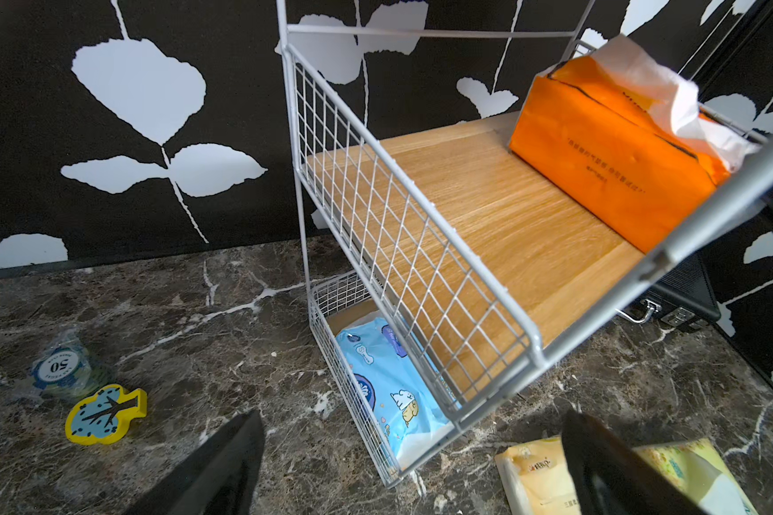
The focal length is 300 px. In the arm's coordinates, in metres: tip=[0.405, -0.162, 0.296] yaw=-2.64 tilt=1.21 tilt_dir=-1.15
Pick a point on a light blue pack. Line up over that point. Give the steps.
Light blue pack: pixel (392, 383)
Where the gripper would land: (358, 508)
Error right in the picture ≈ 0.018 m
Error up in the picture ≈ 0.094 m
Picture right, in the arm's axes = (cos(yaw), sin(yaw)) = (cos(-2.64), sin(-2.64)) = (-0.877, -0.481)
Picture up, in the arm's axes = (-sin(yaw), cos(yaw)) = (0.481, -0.877)
Move = error right × picture right + error up × picture up = 0.018 × (-0.877, -0.481) + 0.094 × (0.481, -0.877) = (0.029, -0.091) m
Goal = tip + move = (0.405, -0.162) + (0.029, -0.091) = (0.434, -0.253) m
Distance to move = √(0.029² + (-0.091)²) = 0.096 m
Lined up already (within 0.02 m)? 0.096 ≥ 0.02, so no
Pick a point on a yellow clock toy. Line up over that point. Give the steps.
Yellow clock toy: pixel (105, 415)
Where the gripper would land: (358, 508)
Error right in the picture ≈ -0.247 m
Error up in the picture ≈ 0.060 m
Picture right, in the arm's axes = (cos(yaw), sin(yaw)) = (cos(-2.64), sin(-2.64)) = (-0.877, -0.481)
Picture up, in the arm's axes = (-sin(yaw), cos(yaw)) = (0.481, -0.877)
Move = error right × picture right + error up × picture up = -0.247 × (-0.877, -0.481) + 0.060 × (0.481, -0.877) = (0.245, 0.066) m
Goal = tip + move = (0.405, -0.162) + (0.245, 0.066) = (0.650, -0.096) m
Distance to move = √(0.245² + 0.066²) = 0.254 m
Lined up already (within 0.02 m)? 0.254 ≥ 0.02, so no
